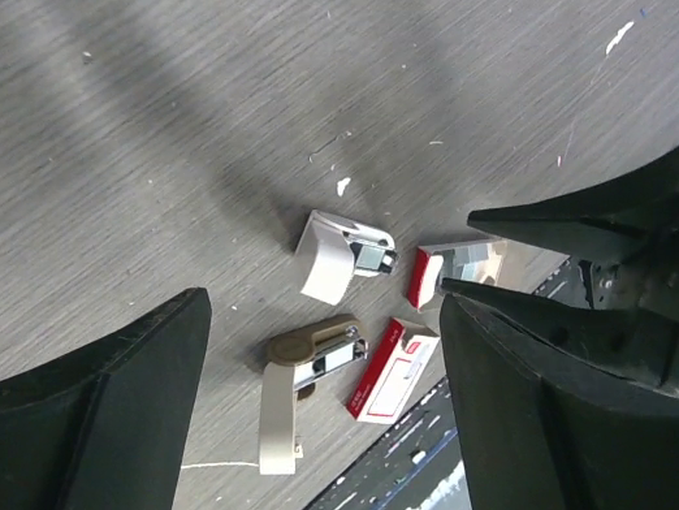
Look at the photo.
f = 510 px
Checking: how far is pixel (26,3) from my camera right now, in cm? 16.3 cm.
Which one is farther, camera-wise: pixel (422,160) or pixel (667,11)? Pixel (667,11).
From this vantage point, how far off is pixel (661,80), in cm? 39.8 cm.
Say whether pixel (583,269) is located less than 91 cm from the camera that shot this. Yes.
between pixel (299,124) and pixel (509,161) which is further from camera Pixel (509,161).
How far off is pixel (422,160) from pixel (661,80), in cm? 24.8 cm.
